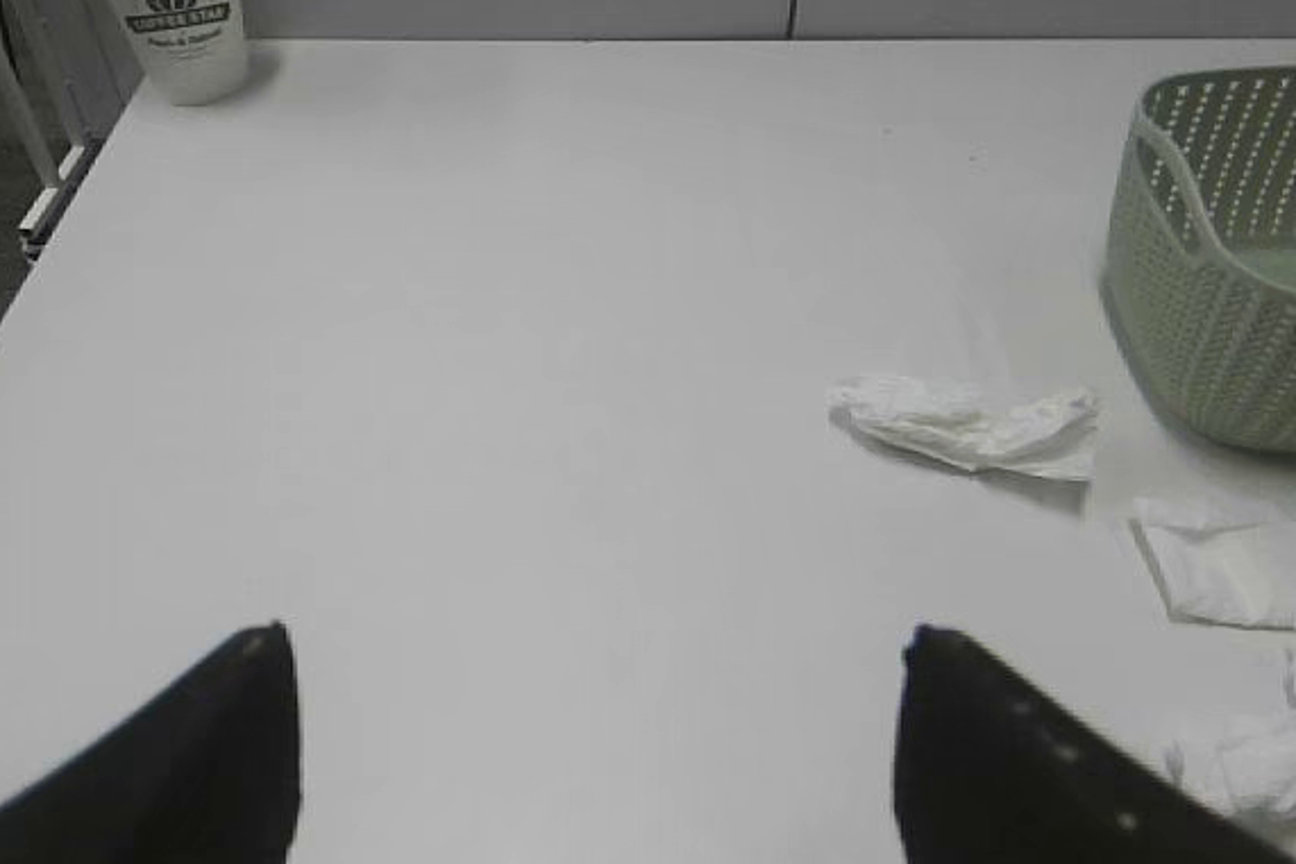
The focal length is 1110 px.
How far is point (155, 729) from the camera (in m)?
0.094
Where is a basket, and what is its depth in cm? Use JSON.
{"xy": [1201, 221], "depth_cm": 41.0}
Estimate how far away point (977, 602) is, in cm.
40.7
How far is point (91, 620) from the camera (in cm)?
40.6
